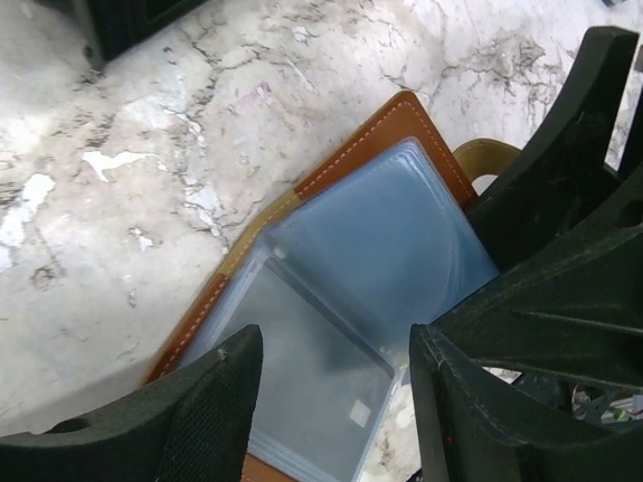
<question>How far must the jaws travel forward to reach the level of the brown card holder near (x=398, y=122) in mm?</question>
<answer>79</answer>
<question>how far sideways is the brown card holder from the tool tip
Measure in mm.</question>
<answer>23 right</answer>
